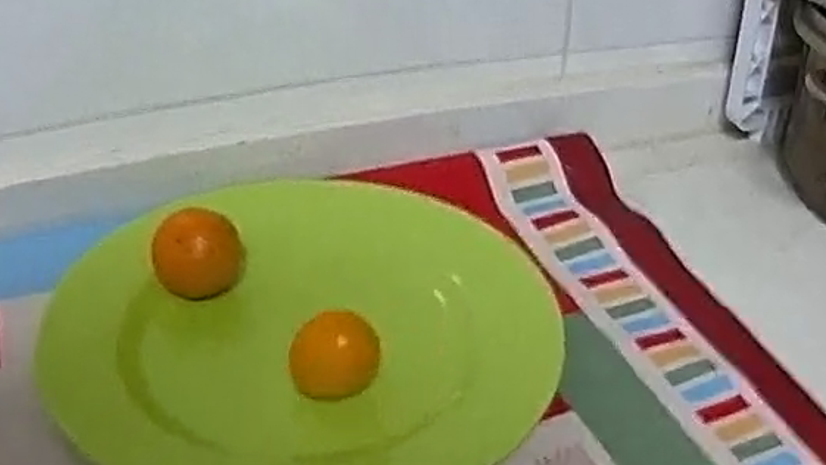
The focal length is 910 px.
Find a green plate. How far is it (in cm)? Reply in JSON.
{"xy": [181, 398], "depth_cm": 36.6}
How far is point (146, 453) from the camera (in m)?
0.33
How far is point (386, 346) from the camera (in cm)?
38.7
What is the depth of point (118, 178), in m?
0.46
